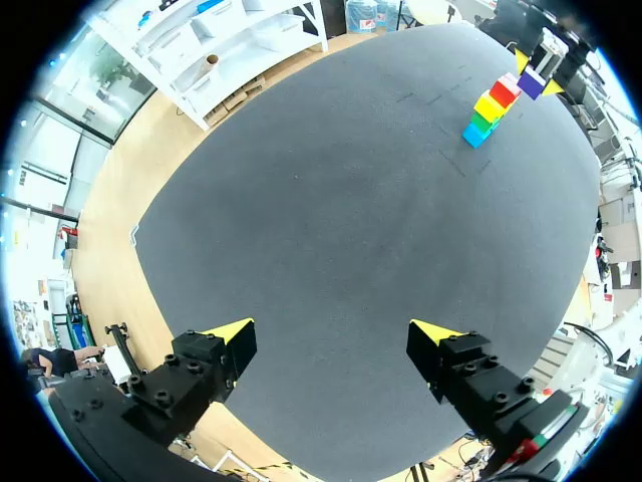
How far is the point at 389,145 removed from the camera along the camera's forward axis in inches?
10.03

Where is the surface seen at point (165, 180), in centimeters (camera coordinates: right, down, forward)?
(-125.2, -49.5, 117.9)

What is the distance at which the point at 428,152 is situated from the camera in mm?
248

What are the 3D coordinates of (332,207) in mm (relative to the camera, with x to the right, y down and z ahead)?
(2, -47, 254)

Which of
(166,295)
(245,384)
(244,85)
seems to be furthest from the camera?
(244,85)

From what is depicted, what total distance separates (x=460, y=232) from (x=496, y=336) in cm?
16.1

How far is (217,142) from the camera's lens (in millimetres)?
288

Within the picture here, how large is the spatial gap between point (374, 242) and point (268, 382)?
0.777ft

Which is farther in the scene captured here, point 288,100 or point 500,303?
point 288,100

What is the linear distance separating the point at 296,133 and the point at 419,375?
0.372m

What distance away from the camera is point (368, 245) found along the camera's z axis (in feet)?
0.802

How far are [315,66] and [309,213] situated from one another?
0.291 meters

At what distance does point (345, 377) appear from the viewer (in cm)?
23.0

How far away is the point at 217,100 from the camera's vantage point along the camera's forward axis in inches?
40.89

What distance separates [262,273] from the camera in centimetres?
25.6

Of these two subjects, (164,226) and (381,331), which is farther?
(164,226)

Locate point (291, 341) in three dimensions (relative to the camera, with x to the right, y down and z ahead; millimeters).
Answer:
(-49, 120, 243)

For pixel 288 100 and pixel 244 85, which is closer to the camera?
pixel 288 100

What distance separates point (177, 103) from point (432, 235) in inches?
60.15

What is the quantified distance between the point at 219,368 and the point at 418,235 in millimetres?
238

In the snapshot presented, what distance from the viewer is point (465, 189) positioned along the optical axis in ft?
0.778

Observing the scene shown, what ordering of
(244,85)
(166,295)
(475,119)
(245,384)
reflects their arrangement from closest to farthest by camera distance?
(475,119) → (245,384) → (166,295) → (244,85)

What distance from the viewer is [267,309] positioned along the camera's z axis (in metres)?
0.250
